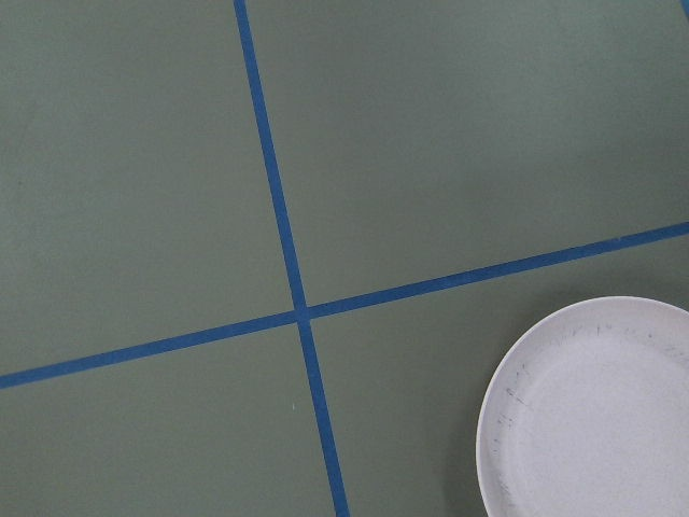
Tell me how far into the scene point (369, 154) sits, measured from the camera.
That's 0.425 meters.
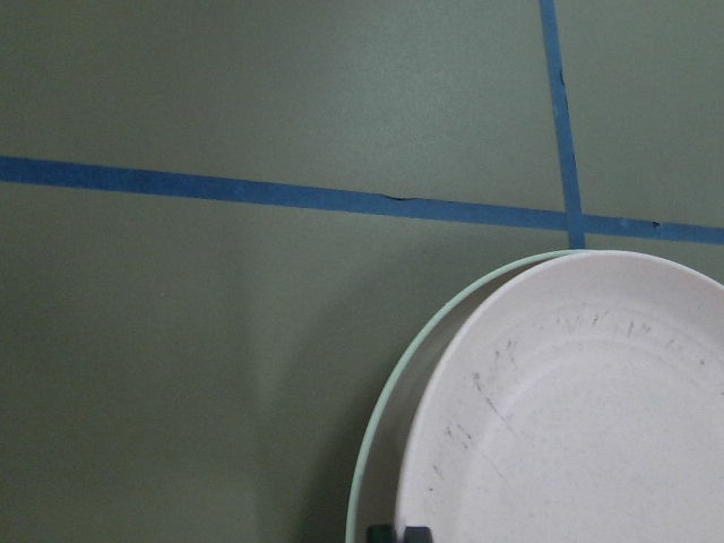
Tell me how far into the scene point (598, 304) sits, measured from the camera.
That's 0.219 meters.
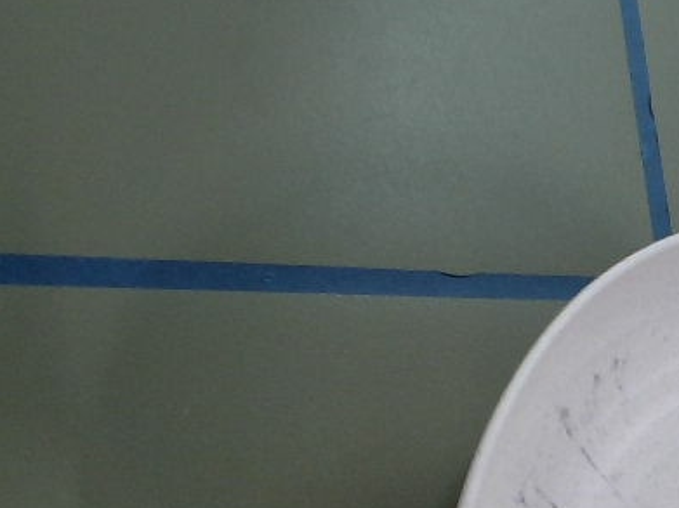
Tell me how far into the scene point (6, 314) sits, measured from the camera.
That's 0.254 meters.
